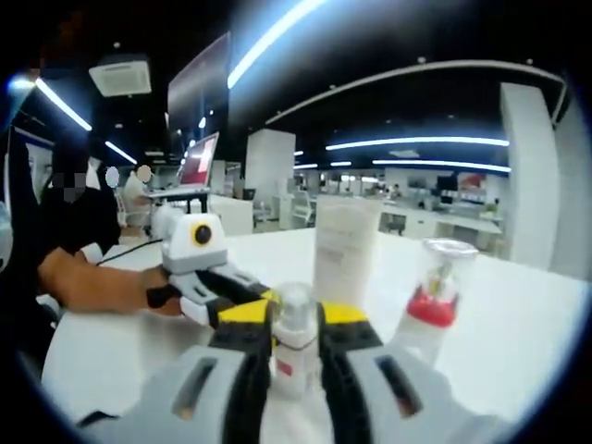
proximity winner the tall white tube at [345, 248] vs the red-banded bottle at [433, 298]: The red-banded bottle.
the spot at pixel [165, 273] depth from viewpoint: 19.5 centimetres.
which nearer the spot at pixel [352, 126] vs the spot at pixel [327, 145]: The spot at pixel [352, 126].
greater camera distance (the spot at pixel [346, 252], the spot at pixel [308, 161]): The spot at pixel [308, 161].
